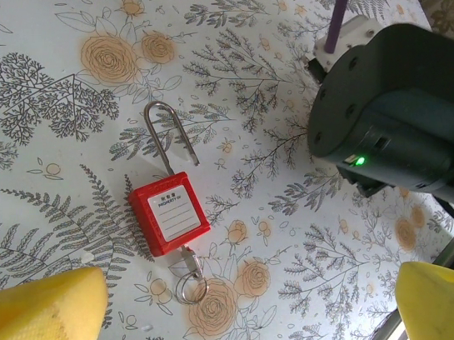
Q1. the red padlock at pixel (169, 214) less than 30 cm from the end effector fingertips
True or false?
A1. true

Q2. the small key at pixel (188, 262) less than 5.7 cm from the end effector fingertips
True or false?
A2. false

